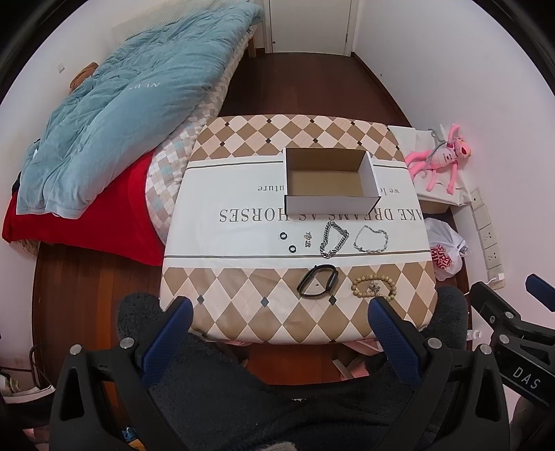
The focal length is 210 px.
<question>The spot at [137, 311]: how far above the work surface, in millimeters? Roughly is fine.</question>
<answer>38</answer>
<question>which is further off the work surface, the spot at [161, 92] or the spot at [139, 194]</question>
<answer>spot at [161, 92]</answer>
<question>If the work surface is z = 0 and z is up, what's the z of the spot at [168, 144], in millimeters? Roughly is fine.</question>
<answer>35</answer>
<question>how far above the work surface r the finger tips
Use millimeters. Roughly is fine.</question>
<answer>246</answer>
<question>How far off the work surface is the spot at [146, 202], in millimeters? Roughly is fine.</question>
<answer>17</answer>
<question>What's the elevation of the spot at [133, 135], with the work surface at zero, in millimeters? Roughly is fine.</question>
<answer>127</answer>
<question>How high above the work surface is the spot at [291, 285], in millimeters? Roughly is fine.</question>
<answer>0</answer>
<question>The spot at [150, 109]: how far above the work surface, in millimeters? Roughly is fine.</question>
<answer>139</answer>
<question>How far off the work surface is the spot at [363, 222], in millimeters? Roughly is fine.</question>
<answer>0</answer>
